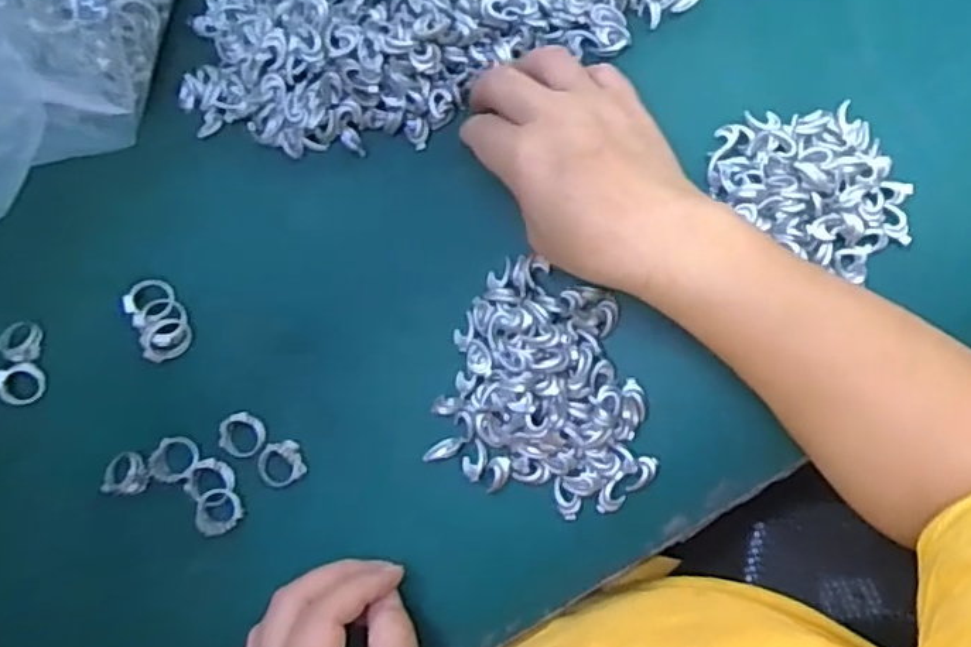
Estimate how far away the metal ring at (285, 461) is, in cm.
41.5
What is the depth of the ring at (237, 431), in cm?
41.8
